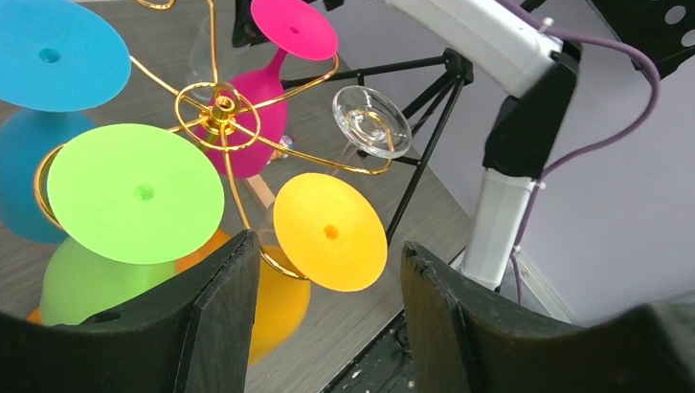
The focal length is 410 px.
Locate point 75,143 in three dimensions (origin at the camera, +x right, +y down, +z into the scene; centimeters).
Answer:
(-12.3, -2.4, 18.2)

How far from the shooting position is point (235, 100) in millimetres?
261

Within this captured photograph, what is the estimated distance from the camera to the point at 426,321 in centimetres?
10.0

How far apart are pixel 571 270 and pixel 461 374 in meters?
0.896

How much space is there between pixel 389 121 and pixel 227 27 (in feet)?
2.019

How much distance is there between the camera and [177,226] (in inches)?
7.51

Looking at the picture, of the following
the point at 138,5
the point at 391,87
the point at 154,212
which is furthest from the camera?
the point at 391,87

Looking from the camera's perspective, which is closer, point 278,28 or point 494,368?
point 494,368

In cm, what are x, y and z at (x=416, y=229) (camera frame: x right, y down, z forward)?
(13.1, 6.2, 78.6)

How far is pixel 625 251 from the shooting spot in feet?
2.514

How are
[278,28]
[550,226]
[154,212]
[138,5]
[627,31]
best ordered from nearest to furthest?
[154,212]
[278,28]
[627,31]
[138,5]
[550,226]

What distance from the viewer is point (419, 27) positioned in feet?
2.784

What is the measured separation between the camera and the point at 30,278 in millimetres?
438

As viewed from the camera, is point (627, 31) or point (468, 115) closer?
point (627, 31)

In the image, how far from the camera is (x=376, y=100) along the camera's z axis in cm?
32.3

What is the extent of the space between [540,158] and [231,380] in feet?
1.300

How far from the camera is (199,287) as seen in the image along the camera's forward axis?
0.092 m

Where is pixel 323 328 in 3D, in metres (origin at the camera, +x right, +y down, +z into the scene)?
(-0.035, 0.188, 0.585)

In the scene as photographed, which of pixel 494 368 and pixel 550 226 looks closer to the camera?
pixel 494 368

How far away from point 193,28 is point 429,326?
2.625 feet

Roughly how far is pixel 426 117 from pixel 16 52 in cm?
72.7

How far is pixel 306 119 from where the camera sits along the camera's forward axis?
784 mm

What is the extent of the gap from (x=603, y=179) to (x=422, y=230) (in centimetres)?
33.3
